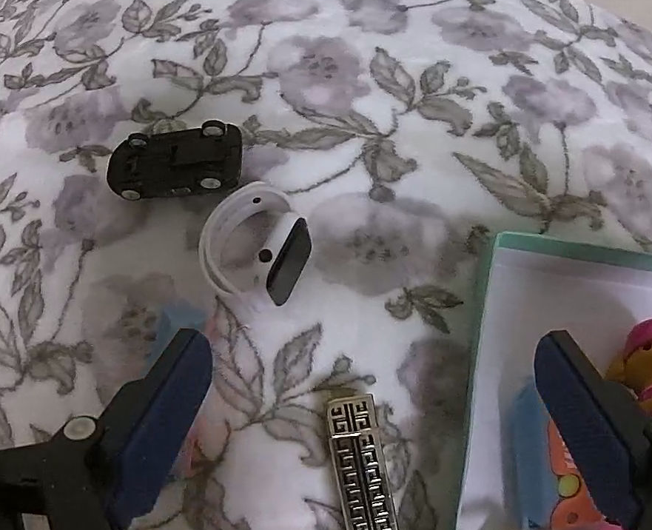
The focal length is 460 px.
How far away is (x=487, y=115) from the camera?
25.1cm

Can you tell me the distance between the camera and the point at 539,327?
20.0 cm

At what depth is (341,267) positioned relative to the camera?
0.215m

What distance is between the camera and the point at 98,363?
0.638 ft

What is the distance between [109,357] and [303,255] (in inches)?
4.14

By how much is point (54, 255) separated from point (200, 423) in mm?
119

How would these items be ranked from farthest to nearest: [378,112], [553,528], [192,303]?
[378,112], [192,303], [553,528]

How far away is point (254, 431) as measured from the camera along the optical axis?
0.186 m

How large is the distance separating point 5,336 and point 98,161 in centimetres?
11.3

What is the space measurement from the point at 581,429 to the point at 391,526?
105 millimetres

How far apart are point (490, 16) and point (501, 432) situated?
291 millimetres

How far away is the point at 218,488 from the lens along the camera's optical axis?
6.90 inches

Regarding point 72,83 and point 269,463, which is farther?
point 72,83

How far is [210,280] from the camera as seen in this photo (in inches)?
7.57

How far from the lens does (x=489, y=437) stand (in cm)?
18.1

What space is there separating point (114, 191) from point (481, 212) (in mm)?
189

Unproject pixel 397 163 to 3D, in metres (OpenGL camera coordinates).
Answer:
(0.037, 0.052, -0.229)

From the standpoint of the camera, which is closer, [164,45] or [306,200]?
[306,200]

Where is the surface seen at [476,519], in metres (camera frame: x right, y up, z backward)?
(0.061, -0.112, -0.166)

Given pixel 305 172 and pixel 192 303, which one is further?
pixel 305 172

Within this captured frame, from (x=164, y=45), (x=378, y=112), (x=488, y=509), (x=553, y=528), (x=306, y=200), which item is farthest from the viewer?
(x=164, y=45)

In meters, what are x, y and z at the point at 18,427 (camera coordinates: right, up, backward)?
(-0.154, -0.085, -0.179)

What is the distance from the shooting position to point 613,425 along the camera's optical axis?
0.234ft
